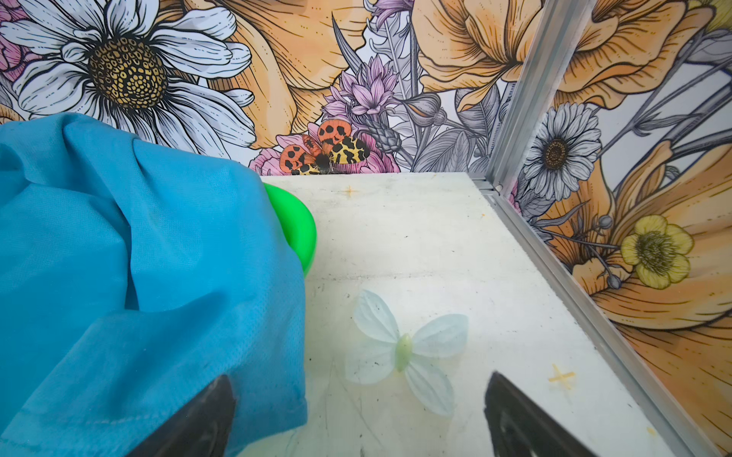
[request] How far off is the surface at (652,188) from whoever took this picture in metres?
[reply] 0.250
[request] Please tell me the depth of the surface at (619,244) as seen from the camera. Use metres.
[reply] 0.283
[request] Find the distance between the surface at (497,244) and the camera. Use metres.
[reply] 0.304
